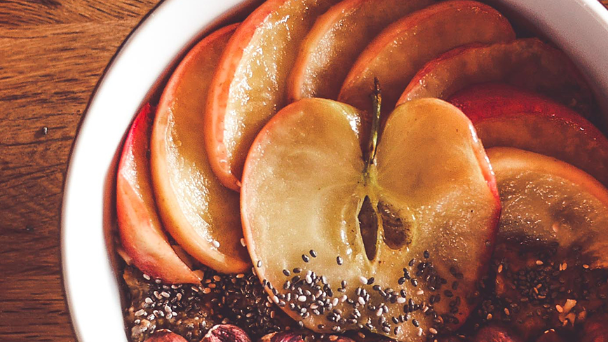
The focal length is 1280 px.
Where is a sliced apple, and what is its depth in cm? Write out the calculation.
Position in the image: (370, 216)
Edge pixels: (244, 174), (489, 258)
Apparent size = sqrt((489 - 244)^2 + (258 - 174)^2) = 259 px
True size: about 6.8 cm
Distance = focal length * true size / apparent size = 1280 * 6.8 / 259 = 33.6 cm
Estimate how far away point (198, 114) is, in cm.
34.0
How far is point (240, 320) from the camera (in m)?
0.342
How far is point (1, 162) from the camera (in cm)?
37.3
